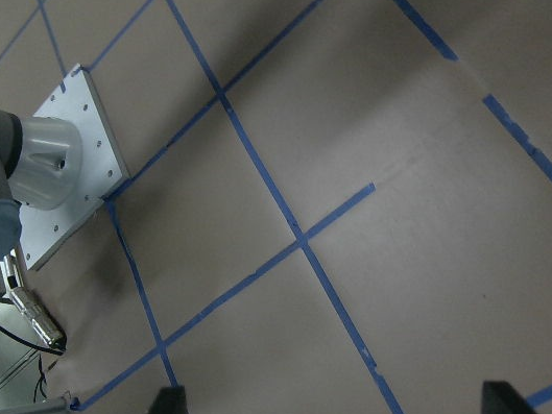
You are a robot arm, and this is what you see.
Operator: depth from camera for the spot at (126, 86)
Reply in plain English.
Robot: The estimated depth of the spot at (126, 86) from the camera is 76.9 centimetres.
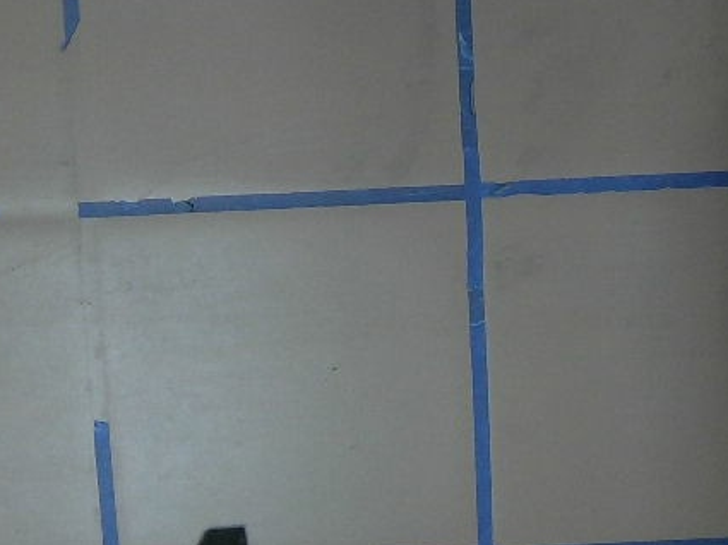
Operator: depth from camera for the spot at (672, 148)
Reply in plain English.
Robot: The estimated depth of the spot at (672, 148) from the camera is 48.9 centimetres.
